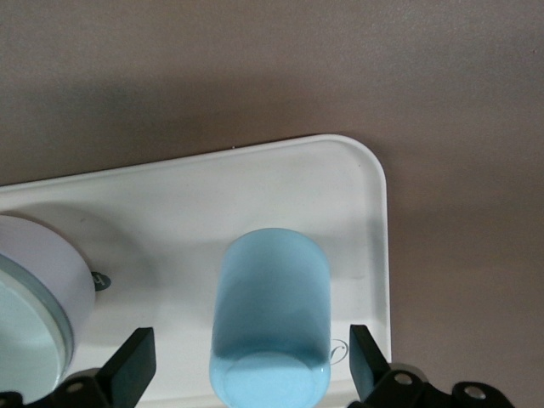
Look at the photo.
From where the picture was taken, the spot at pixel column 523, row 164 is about 19.2 centimeters away.
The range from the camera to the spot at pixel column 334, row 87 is 17.6 centimeters.
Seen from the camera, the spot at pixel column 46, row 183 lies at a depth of 19.6 centimeters.
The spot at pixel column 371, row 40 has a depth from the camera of 16.7 centimeters.
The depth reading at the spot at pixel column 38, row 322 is 16.5 centimeters.
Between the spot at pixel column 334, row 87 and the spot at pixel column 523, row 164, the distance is 12.1 centimeters.
